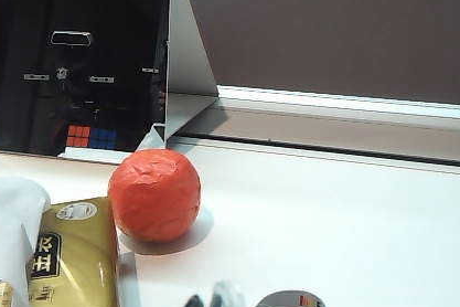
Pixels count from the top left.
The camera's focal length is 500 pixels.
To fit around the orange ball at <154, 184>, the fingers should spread 68 mm.
